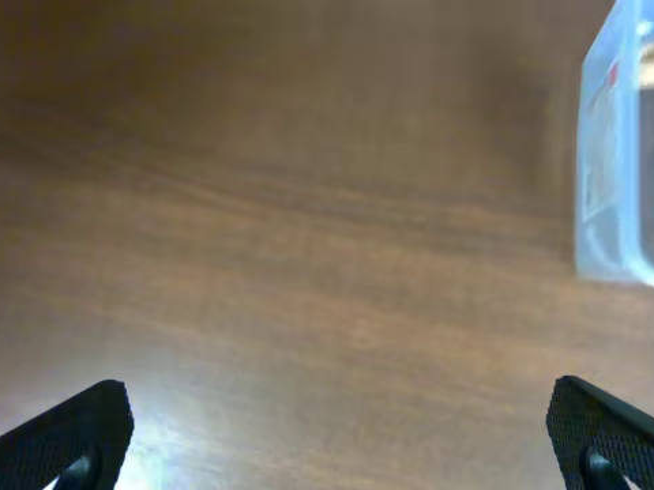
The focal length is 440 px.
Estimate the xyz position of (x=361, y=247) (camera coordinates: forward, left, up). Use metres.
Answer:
(0.320, -0.026, -0.001)

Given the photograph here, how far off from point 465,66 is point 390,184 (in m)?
0.107

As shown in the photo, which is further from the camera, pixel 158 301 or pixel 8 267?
pixel 8 267

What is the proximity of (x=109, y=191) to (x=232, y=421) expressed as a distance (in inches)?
8.21

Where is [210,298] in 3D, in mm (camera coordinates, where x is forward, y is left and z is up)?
(335, 87, -40)

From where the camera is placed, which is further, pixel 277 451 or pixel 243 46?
pixel 243 46

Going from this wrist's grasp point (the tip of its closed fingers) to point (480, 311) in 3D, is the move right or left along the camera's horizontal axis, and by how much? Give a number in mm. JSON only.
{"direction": "right", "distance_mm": 102}

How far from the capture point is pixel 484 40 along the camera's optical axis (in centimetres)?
32.9

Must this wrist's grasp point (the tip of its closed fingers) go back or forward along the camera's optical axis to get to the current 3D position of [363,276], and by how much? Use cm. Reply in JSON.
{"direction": "forward", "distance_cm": 22.2}

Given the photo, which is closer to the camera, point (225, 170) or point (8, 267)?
point (225, 170)

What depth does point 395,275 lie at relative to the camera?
1.025ft

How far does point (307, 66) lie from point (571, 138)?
0.206 meters

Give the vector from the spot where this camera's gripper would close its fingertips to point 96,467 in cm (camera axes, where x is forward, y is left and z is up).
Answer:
(-1.1, 4.6, -0.8)

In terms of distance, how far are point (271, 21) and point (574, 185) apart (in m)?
0.269

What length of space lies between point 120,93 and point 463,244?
0.310 metres

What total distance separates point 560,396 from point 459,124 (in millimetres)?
266

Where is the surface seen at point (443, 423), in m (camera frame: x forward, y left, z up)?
(0.291, -0.078, -0.119)

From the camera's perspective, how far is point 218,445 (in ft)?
1.038

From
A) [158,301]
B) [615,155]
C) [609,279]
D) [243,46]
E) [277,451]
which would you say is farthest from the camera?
[243,46]

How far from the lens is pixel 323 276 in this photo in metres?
0.322

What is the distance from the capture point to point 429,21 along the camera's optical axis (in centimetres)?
34.0

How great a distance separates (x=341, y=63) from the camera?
0.348 m

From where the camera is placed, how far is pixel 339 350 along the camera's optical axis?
31.1cm

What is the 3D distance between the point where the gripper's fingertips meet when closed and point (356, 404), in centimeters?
22.2

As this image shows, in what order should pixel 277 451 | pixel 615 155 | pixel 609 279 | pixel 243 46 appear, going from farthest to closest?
pixel 243 46 > pixel 277 451 > pixel 609 279 > pixel 615 155

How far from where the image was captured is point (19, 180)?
38.5 cm

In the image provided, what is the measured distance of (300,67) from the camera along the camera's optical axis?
35.4 centimetres
